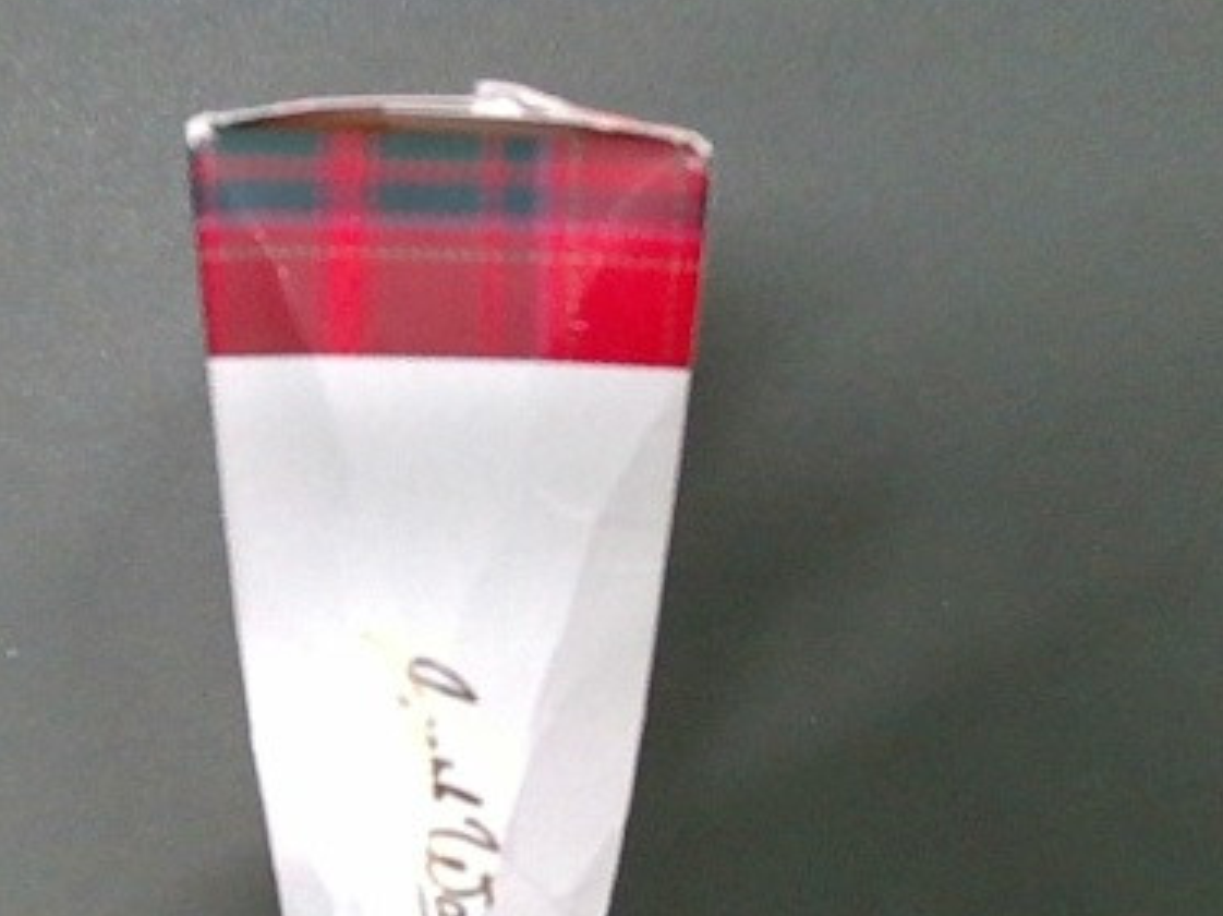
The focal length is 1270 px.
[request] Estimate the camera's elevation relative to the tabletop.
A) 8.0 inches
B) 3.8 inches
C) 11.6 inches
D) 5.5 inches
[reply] A) 8.0 inches
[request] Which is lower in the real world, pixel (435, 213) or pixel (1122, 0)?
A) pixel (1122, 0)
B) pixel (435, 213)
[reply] A) pixel (1122, 0)
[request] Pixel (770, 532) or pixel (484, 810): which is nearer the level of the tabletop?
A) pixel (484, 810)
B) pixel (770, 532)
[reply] B) pixel (770, 532)
